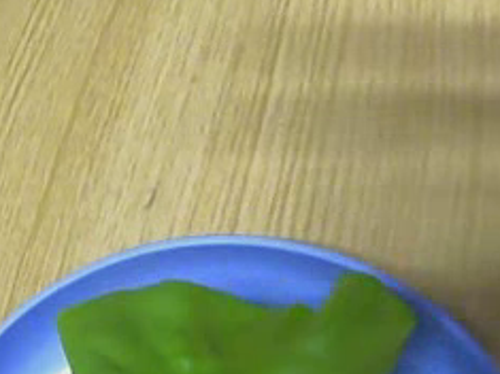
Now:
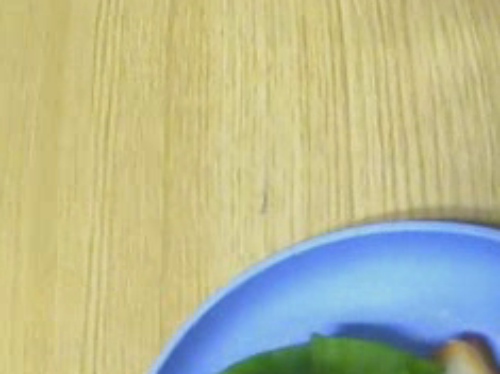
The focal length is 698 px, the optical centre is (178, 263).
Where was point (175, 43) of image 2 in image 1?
[111, 33]
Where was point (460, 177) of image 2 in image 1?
[345, 219]
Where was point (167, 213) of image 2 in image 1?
[45, 186]
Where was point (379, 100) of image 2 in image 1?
[288, 133]
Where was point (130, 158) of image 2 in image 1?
[27, 126]
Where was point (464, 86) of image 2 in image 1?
[372, 140]
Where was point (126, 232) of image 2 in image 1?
out of view
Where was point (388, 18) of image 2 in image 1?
[322, 63]
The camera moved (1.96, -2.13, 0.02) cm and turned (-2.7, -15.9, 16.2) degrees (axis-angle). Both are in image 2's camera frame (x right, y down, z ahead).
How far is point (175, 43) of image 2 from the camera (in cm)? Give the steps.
Match in image 1: (111, 33)
Lens distortion: too large to triangulate
Depth ~ 31.2 cm
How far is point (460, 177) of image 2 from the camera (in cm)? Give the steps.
Match in image 1: (345, 219)
Lens distortion: too large to triangulate
Depth ~ 22.5 cm
